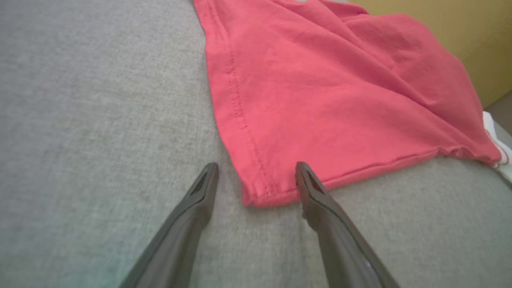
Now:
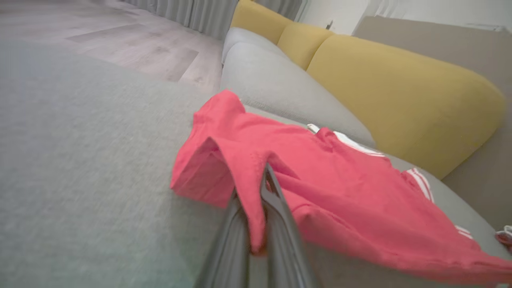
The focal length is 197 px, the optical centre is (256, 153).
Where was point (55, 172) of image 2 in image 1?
[65, 20]
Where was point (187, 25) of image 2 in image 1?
out of view
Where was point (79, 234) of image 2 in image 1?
[99, 72]
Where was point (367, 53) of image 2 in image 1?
out of view
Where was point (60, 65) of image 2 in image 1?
out of view
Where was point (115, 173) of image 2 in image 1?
[130, 28]
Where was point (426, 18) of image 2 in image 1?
out of view
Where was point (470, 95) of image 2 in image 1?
out of view
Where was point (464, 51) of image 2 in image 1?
out of view
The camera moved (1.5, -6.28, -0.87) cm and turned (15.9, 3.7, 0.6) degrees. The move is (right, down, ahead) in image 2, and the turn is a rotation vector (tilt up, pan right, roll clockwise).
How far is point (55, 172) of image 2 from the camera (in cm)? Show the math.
In image 1: (65, 20)
Lens distortion: too large to triangulate
Estimated depth ≈ 13.5 cm
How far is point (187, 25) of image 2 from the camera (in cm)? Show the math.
In image 1: out of view, so can't triangulate
Estimated depth ≈ 302.2 cm
